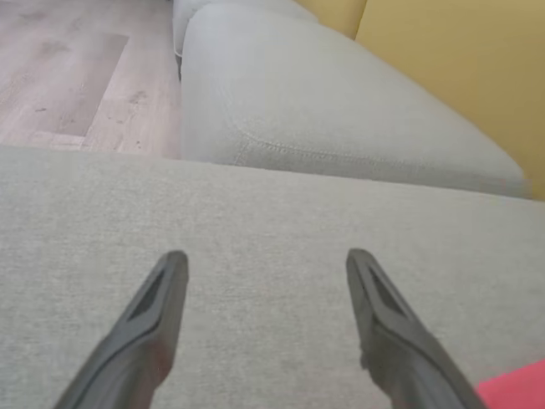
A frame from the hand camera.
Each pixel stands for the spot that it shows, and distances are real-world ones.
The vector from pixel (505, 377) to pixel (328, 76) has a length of twenty-seven inches.
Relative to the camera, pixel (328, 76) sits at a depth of thirty-two inches.
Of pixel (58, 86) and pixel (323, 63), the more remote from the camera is pixel (58, 86).
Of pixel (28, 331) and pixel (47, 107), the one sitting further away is pixel (47, 107).
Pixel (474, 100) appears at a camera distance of thirty-seven inches.
